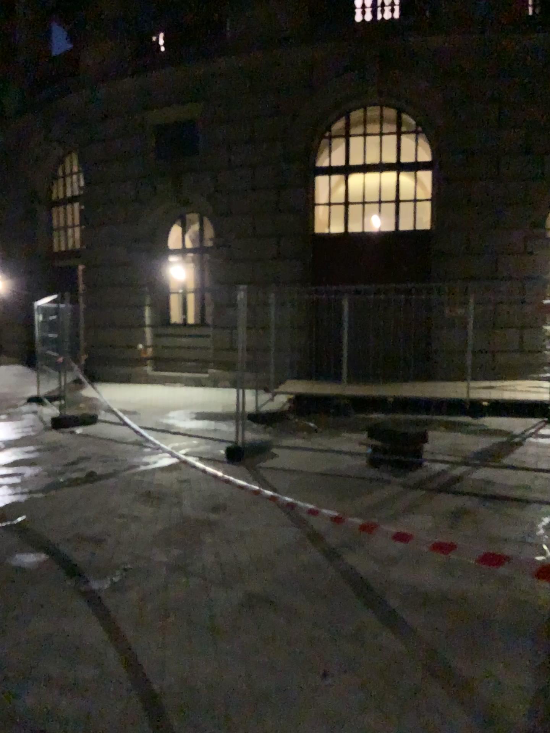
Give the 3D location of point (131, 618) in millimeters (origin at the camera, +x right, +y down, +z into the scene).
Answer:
(-702, 1286, 3035)

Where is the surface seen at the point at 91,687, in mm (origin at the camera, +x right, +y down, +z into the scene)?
(-730, 1318, 2461)

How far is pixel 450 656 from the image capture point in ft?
9.07

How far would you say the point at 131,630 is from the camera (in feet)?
9.59

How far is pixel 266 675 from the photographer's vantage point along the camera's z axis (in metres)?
2.58

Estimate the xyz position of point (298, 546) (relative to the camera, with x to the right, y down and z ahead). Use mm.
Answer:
(162, 1269, 4133)

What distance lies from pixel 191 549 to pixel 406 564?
4.55 feet

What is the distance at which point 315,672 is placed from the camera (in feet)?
8.56

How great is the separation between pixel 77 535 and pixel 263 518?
1.40 meters

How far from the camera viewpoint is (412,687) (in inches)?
99.3

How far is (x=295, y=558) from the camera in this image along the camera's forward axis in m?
3.92

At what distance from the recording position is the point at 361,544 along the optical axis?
423 cm

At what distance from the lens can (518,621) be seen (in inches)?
123

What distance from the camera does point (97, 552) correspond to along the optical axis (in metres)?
3.92
